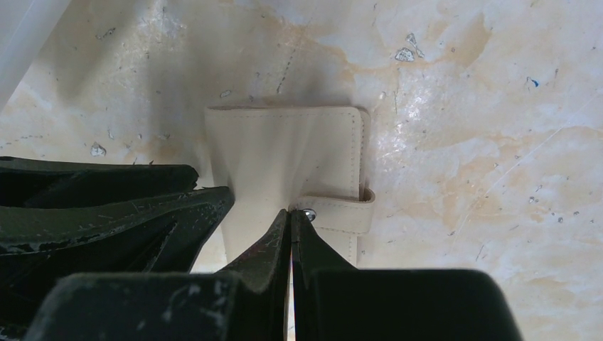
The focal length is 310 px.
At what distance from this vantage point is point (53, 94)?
162 mm

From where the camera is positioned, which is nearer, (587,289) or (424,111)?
(424,111)

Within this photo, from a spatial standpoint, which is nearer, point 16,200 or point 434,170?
point 16,200

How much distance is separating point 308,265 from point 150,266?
0.235ft

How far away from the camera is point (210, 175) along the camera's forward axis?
172mm

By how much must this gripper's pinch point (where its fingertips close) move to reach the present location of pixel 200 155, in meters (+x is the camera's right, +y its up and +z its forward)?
(-0.052, 0.030, 0.019)

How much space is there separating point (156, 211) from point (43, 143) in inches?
4.69

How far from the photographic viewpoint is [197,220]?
136 mm

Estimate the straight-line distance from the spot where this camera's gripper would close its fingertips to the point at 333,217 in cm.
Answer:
2.2

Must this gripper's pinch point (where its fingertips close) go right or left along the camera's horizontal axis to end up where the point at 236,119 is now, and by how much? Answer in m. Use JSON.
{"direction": "left", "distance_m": 0.028}

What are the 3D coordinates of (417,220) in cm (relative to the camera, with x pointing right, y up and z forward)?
(6.4, -2.7, 17.1)

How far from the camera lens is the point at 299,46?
0.458 ft

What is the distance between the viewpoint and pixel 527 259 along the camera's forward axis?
6.85 inches

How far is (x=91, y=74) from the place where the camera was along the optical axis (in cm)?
15.5

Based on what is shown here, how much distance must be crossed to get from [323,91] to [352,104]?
0.015m

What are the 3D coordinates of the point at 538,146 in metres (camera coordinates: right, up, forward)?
(0.114, 0.012, 0.147)

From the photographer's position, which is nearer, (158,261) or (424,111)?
(158,261)

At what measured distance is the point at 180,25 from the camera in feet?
0.462

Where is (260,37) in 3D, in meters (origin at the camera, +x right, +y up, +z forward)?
(-0.019, 0.062, 0.139)

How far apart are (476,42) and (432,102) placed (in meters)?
0.030

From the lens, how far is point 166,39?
0.473 ft

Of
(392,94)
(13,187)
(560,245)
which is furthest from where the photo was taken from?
(560,245)

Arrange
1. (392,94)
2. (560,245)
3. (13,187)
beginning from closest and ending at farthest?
(13,187) → (392,94) → (560,245)

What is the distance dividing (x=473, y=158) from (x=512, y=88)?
36 millimetres

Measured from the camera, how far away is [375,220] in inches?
6.83

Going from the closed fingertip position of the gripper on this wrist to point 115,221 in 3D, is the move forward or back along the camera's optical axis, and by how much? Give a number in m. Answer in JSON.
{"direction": "back", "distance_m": 0.053}
